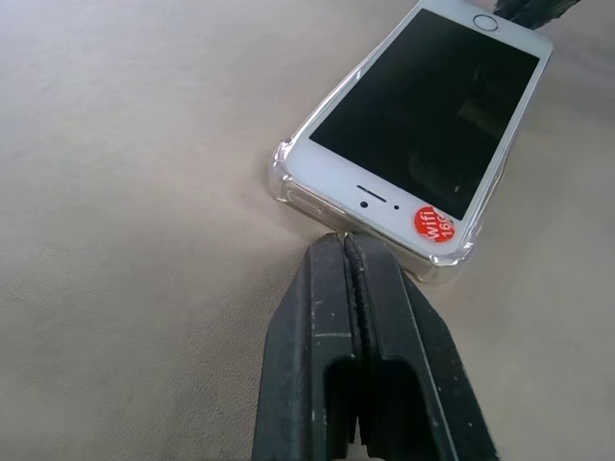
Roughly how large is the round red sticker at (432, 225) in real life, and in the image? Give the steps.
Real size ≈ 1.1 cm
Edges: (416, 213), (450, 239)
Size in the image = √((450 - 416)² + (239 - 213)²) = 43 px
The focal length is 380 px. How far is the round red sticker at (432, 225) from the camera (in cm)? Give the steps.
Depth = focal length × real size / size in the image = 380 × 1.1 / 43 = 9.7 cm
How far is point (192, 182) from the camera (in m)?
0.109
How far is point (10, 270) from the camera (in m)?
0.089
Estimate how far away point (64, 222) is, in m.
0.097
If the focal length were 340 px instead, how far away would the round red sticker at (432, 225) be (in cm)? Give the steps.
Depth = focal length × real size / size in the image = 340 × 1.1 / 43 = 8.7 cm
